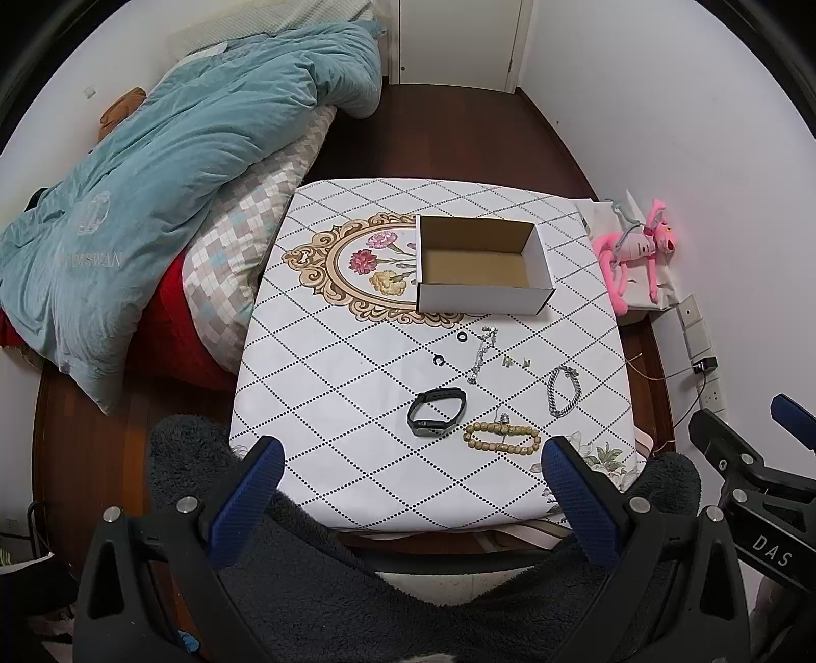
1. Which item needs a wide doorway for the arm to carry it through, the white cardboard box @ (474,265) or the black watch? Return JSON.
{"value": "the white cardboard box"}
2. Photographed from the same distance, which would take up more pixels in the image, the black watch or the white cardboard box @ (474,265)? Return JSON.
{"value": "the white cardboard box"}
